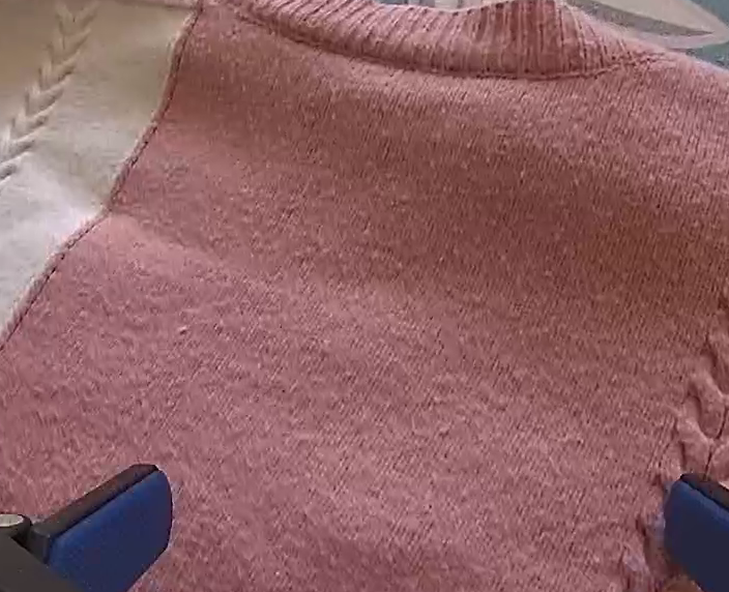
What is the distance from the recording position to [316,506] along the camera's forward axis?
16.2 centimetres

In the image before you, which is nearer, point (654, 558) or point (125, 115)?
point (654, 558)

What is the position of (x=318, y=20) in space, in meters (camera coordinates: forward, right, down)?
(0.220, -0.014, -0.082)

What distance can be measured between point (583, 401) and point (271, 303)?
79 millimetres

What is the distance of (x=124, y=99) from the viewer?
23.9 centimetres

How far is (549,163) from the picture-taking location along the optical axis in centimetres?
18.1

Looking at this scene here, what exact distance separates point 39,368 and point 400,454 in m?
0.099

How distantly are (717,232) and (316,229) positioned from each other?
0.099 m

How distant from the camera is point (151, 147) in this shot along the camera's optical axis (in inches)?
8.93

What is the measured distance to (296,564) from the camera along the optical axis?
15.6 centimetres

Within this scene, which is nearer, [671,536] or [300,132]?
[671,536]

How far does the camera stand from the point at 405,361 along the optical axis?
0.579ft

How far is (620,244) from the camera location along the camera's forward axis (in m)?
0.172

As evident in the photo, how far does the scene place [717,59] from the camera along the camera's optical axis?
21.7cm

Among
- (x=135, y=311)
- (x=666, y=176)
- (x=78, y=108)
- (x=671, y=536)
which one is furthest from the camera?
(x=78, y=108)

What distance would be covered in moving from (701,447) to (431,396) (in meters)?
0.061

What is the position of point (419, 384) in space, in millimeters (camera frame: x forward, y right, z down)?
(173, 12, 20)

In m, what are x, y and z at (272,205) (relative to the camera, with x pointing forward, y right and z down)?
(0.204, -0.024, -0.024)

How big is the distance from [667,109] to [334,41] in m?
0.096

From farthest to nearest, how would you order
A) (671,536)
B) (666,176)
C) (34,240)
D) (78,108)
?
(78,108) > (34,240) > (666,176) > (671,536)

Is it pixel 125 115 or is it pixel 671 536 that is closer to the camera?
pixel 671 536

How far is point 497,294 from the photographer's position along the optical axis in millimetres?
179

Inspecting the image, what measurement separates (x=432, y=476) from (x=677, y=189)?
0.087 m
